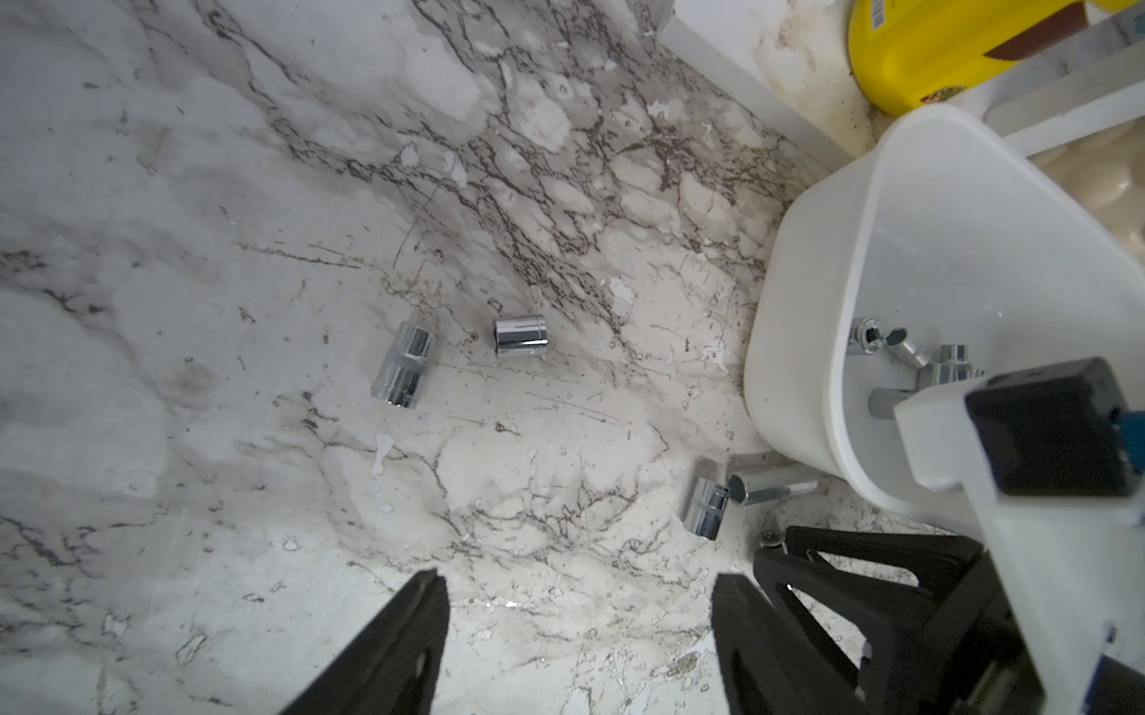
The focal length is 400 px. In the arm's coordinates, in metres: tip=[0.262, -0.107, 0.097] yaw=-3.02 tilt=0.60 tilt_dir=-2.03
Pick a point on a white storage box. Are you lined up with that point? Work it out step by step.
White storage box: pixel (899, 247)
Spot straight below the gripper: (507, 490)
Gap right in the picture ≈ 0.238 m
Gap up in the picture ≈ 0.119 m
Picture right, in the arm's axes = (cos(yaw), sin(yaw)) = (cos(-3.02), sin(-3.02)) = (-0.993, -0.121)
Picture up, in the arm's axes = (-sin(yaw), cos(yaw)) = (0.121, -0.993)
Move = gap right × picture right + gap up × picture up = 0.238 × (-0.993, -0.121) + 0.119 × (0.121, -0.993) = (-0.222, -0.147) m
Target = tip + move = (0.262, -0.107) + (-0.222, -0.147) = (0.040, -0.254) m
Distance to move = √((-0.222)² + (-0.147)²) = 0.266 m
Lined up (within 0.02 m)? 0.266 ≥ 0.02, so no
